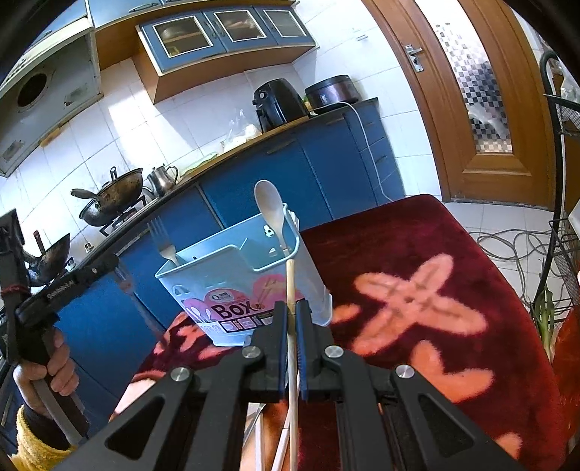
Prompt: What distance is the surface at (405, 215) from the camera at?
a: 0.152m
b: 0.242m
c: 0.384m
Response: c

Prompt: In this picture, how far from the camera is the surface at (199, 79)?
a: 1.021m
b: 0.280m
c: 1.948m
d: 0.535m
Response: a

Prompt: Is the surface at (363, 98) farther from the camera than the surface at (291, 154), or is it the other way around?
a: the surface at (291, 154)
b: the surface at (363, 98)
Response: b

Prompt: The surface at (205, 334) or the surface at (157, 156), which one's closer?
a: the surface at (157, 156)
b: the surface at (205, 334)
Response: b

